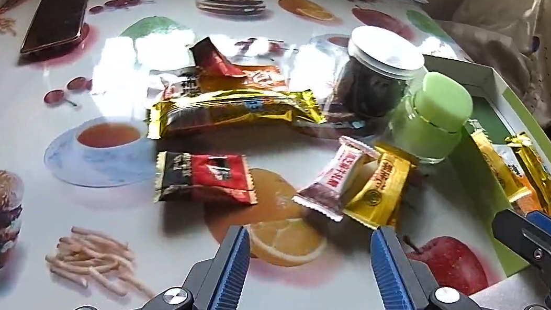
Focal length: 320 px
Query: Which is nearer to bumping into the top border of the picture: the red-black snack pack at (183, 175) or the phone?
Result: The phone
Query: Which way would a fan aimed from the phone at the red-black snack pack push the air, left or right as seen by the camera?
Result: Right
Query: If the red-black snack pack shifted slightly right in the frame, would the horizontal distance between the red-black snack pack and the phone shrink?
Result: No
